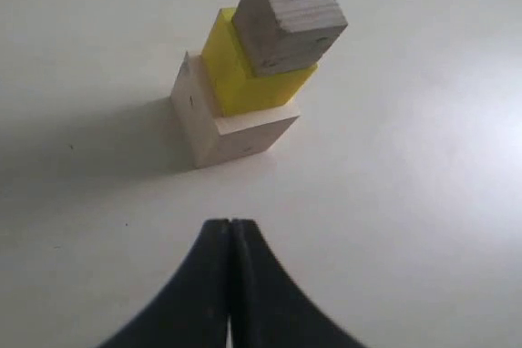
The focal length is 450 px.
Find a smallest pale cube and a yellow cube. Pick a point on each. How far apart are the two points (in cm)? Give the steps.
Smallest pale cube: at (218, 138), depth ≈ 35.9 cm
Yellow cube: at (242, 92), depth ≈ 32.8 cm
Offset in the image plane ≈ 3.9 cm
Depth offset = 35.9 - 32.8 = 3.1 cm
Distance = √(offset in the image plane² + depth offset²) = √(3.9² + 3.1²) = 5.0 cm
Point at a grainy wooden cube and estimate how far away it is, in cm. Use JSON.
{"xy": [289, 19], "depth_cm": 27.3}
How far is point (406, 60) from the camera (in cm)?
56.7
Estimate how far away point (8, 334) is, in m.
0.32
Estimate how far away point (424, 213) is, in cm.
47.4
